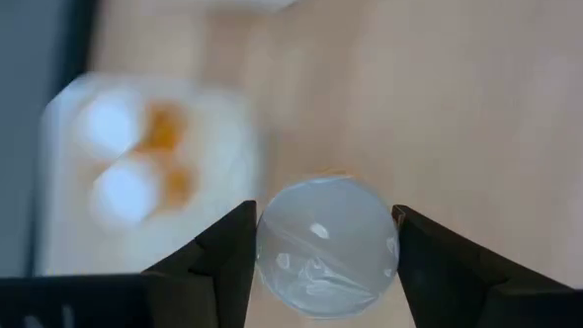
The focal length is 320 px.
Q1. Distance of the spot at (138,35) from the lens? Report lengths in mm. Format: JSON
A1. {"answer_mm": 290}

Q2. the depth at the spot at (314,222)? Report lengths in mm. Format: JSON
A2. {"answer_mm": 102}

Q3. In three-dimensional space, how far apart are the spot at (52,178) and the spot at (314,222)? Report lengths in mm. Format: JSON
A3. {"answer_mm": 304}

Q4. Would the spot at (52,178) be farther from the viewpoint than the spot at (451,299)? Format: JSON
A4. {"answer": true}

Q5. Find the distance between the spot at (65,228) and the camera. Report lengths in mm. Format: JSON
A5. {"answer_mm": 302}

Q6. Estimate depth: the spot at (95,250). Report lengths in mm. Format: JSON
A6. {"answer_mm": 299}

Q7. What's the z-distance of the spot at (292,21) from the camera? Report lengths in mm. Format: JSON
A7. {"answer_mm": 273}

